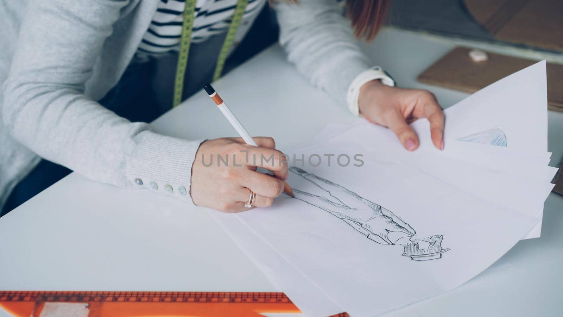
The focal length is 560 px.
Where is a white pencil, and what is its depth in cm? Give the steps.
Pixel: (237, 125)
Opposite edges: (205, 83), (293, 196)
Size in pixels = sqrt((293 - 205)^2 + (196 - 83)^2) = 143 px
Real size: about 14.6 cm
Depth = focal length * real size / size in pixels = 560 * 14.6 / 143 = 57.2 cm
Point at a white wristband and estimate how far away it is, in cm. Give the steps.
Pixel: (361, 82)
Opposite edges: (347, 103), (383, 70)
Size in pixels = sqrt((383 - 347)^2 + (103 - 70)^2) = 49 px
Real size: about 6.5 cm
Depth = focal length * real size / size in pixels = 560 * 6.5 / 49 = 74.3 cm
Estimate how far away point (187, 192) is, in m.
0.595
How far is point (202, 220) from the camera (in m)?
0.582
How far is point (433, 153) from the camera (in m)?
0.654
